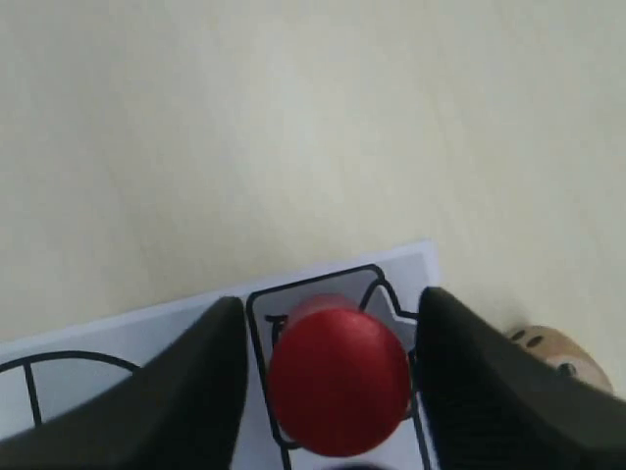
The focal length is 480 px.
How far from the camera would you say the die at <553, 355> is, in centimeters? 14.3 centimeters
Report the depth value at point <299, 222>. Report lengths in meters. 0.172 meters
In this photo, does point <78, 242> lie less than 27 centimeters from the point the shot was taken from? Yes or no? yes
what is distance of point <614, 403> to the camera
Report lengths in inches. 2.6 inches
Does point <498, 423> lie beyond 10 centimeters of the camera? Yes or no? no
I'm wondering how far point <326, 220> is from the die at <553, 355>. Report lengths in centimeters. 8.2 centimeters
